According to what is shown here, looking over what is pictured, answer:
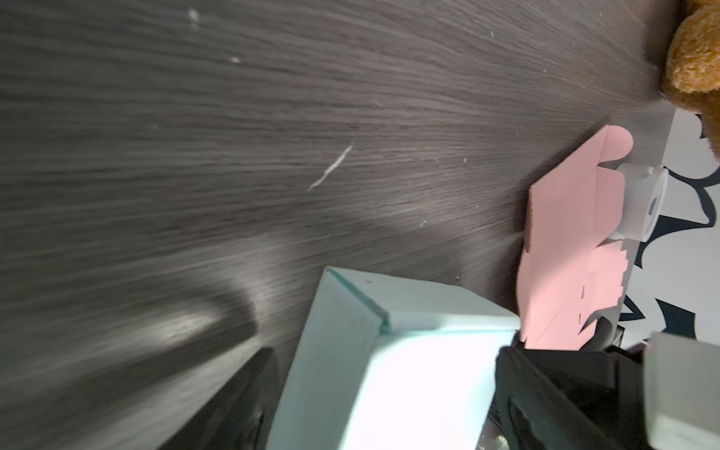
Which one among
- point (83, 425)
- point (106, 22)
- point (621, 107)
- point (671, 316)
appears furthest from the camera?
point (671, 316)

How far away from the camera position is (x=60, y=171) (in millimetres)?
72

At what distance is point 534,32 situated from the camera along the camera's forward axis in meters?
0.157

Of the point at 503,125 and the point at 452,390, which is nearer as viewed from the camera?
the point at 452,390

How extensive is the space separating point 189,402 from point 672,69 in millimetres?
455

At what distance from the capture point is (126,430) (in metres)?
0.097

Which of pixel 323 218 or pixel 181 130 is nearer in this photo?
pixel 181 130

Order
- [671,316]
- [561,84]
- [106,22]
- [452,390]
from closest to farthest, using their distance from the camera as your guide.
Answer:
[106,22]
[452,390]
[561,84]
[671,316]

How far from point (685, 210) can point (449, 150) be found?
67.7 cm

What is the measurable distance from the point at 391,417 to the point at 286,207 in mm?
78

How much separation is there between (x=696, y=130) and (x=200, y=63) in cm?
77.6

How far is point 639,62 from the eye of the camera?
27.4 cm

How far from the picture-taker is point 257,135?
9.2 centimetres

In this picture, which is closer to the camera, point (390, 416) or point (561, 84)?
point (390, 416)

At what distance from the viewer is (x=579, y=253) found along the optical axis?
11.74 inches

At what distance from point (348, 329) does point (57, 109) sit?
92 millimetres

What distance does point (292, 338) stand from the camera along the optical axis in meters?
0.121

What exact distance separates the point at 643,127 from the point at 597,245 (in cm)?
18.1

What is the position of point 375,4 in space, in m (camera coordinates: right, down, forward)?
(0.006, -0.077, 0.100)

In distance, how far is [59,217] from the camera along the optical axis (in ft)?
0.244

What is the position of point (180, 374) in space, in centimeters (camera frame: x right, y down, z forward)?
(-5.8, 4.5, 10.1)

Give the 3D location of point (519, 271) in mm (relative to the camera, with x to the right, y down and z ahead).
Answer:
(127, 34, 216)

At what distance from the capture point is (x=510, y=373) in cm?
8.5
